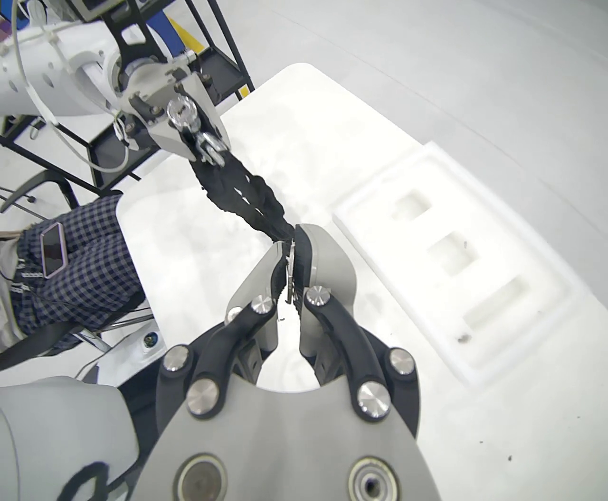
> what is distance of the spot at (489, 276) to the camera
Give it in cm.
29.8 cm.
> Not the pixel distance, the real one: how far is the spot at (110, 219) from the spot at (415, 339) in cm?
80.7 cm.
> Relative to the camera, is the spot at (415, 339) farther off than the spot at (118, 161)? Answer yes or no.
No.
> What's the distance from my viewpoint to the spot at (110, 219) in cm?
63.6 cm.
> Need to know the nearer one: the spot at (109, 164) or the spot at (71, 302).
The spot at (71, 302).
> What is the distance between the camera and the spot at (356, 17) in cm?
150.2 cm.
